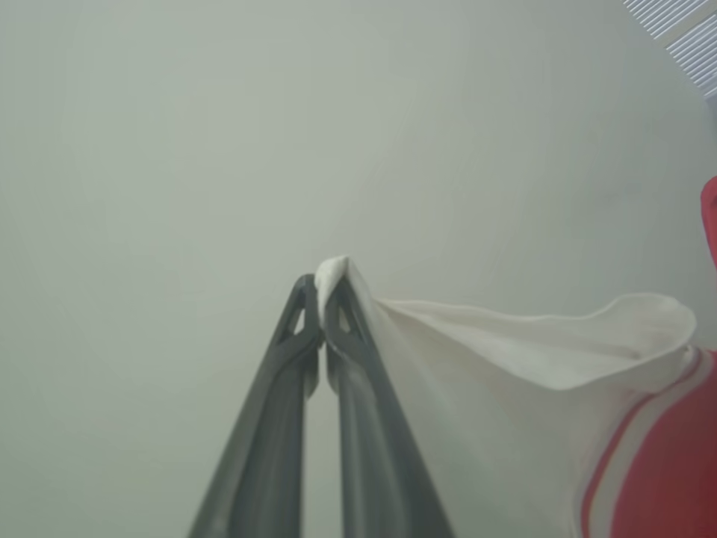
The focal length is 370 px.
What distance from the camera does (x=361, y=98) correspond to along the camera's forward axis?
560 millimetres

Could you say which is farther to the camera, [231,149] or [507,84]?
[507,84]

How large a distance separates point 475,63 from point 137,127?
536mm

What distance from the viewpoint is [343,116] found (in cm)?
55.2

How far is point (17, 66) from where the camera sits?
48.6cm

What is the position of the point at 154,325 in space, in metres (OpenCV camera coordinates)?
(-0.275, 0.076, 0.484)

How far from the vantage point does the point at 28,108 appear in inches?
19.03

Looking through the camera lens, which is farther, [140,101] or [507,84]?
[507,84]

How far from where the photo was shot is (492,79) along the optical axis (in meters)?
0.59

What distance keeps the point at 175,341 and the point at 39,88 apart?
1.391 feet

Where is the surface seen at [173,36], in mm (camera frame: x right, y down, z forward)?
(-281, -354, 525)

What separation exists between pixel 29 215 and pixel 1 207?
0.135 ft

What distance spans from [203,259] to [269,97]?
0.26 meters

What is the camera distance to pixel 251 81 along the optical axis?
536mm

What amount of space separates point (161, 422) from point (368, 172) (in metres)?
0.45

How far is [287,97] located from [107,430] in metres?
0.53

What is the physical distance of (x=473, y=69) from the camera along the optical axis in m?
0.59

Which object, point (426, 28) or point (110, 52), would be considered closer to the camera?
point (110, 52)

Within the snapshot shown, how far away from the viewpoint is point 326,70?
0.56 metres

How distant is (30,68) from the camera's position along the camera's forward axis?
48.8 centimetres

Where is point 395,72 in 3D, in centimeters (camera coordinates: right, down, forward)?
(6.0, -31.5, 57.4)
